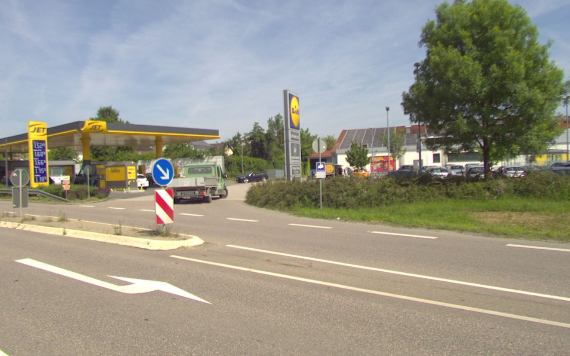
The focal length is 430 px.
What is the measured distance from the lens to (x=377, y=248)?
899cm

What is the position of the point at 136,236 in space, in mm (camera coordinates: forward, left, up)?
(9446, 3350, -1278)

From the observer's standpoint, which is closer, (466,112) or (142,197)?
(466,112)

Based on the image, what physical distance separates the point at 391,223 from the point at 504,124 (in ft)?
20.9

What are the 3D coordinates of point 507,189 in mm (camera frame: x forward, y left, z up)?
(15706, -7754, -392)

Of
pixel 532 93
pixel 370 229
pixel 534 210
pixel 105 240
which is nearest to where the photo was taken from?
pixel 105 240

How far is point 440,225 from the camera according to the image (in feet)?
41.0

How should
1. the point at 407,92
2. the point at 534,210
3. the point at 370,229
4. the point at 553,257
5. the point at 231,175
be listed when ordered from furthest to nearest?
the point at 231,175 > the point at 407,92 > the point at 534,210 > the point at 370,229 > the point at 553,257

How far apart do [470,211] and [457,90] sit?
4149 millimetres

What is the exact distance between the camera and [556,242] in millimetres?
9657

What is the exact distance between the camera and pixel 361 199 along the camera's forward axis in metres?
17.1

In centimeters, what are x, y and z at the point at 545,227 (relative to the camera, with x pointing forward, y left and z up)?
(1252, -719, -134)

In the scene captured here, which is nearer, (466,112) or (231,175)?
(466,112)

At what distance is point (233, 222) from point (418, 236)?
639 cm

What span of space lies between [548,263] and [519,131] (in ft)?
35.3

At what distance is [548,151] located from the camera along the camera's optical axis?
56.0 feet

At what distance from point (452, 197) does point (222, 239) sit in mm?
9931

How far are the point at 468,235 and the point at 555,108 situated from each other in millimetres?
8862

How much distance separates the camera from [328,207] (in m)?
17.6

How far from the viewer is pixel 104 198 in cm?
2708

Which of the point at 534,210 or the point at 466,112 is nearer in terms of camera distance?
the point at 534,210

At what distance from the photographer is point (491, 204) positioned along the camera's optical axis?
15.0 m

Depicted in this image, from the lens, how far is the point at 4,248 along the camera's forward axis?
29.9 ft
